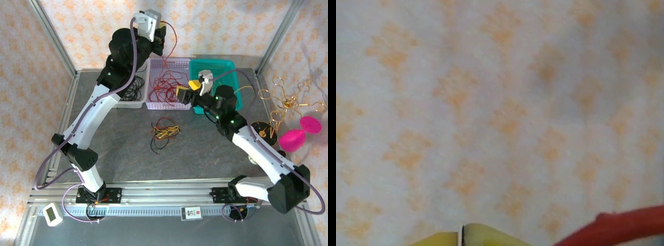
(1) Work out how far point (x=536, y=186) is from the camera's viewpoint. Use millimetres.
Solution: I'd estimate 622 mm.
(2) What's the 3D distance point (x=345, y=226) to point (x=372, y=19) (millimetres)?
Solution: Best guess: 230 mm.
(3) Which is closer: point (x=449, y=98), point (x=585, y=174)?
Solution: Looks like point (x=449, y=98).
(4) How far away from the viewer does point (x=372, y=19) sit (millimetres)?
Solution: Depth: 418 mm.
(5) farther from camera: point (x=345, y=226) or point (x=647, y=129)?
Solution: Point (x=647, y=129) is the more distant one.
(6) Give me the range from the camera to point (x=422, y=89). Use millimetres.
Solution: Close to 474 mm.
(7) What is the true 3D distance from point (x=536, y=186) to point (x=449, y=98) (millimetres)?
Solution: I'd say 205 mm.
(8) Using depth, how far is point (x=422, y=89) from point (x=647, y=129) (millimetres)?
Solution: That's roughly 429 mm.
